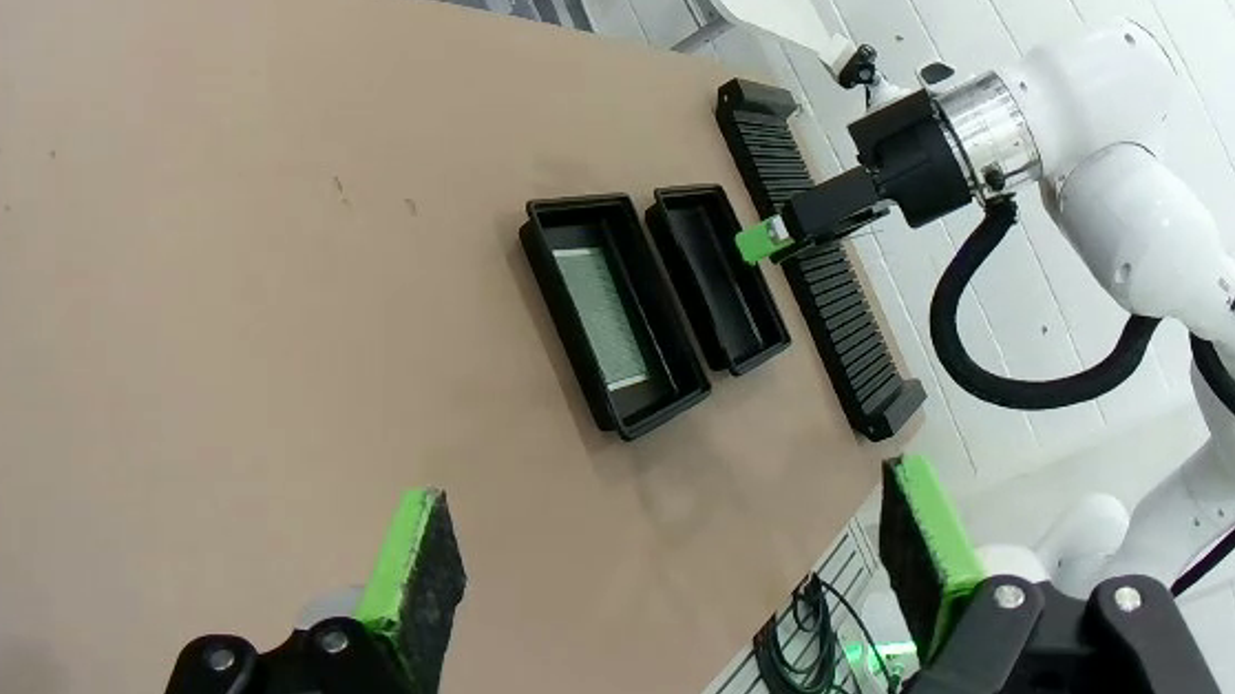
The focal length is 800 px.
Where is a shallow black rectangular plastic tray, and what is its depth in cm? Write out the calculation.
Location: (606, 224)
Edge pixels: (566, 199), (660, 423)
Apparent span = √((660 - 566)² + (423 - 199)²) = 243 px
True span ≈ 18.8 cm
Depth = focal length · true span / apparent span = 800 · 18.8 / 243 = 61.9 cm
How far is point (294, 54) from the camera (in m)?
0.475
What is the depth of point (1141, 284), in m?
0.474
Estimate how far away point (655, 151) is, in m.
0.816
